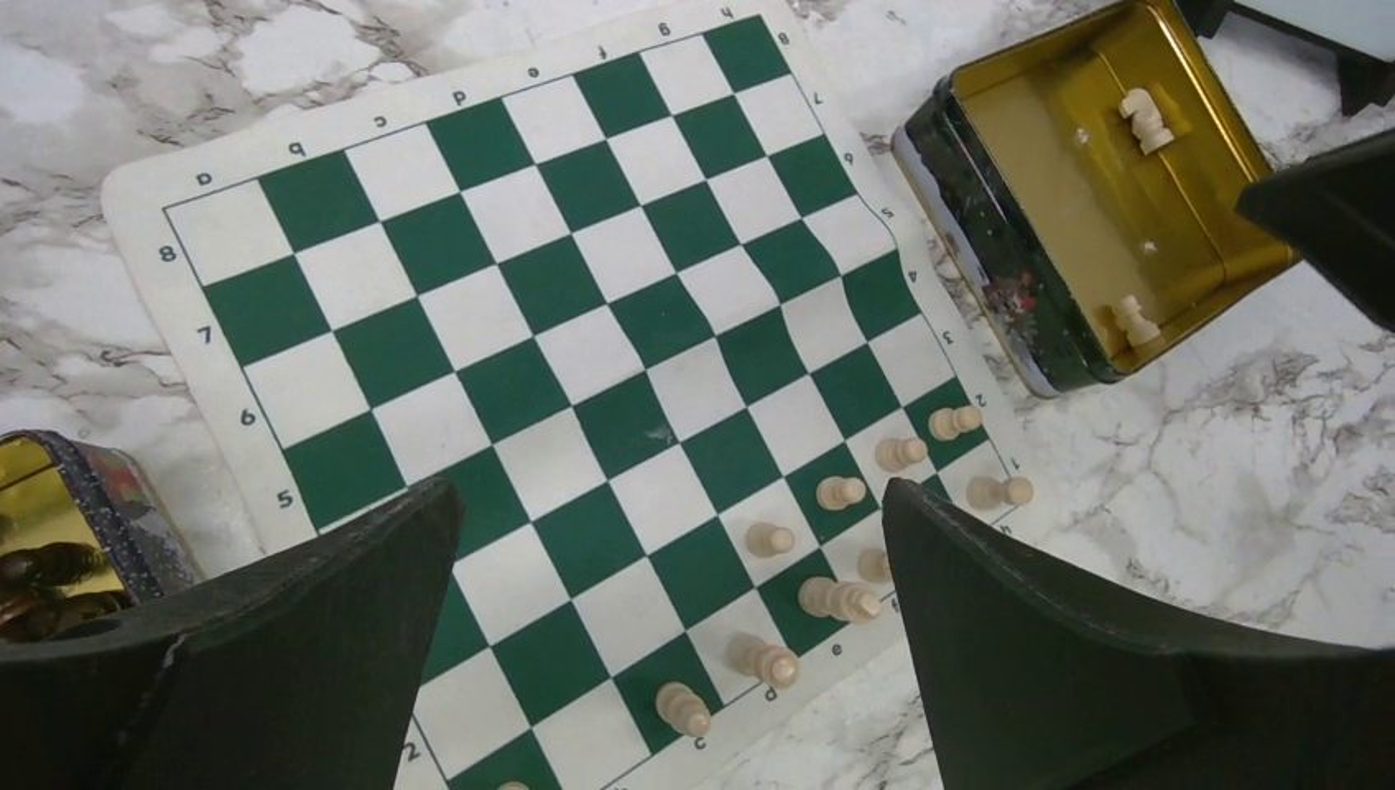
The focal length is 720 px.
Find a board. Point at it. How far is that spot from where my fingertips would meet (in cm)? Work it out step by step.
Where the fingertips would meet: pixel (668, 494), depth ≈ 14.9 cm
Board: pixel (545, 278), depth ≈ 32.3 cm
Forward = object depth − fingertip depth = 32.3 − 14.9 = 17.4 cm
Right of the fingertips ≈ -6.5 cm
Down from the fingertips ≈ -7.5 cm
Total distance = √(forward² + right² + down²) = √(17.4² + (-6.5)² + (-7.5)²) = 20.0 cm
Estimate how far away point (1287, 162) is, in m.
0.47
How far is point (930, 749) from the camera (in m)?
0.33
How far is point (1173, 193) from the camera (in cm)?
43.1
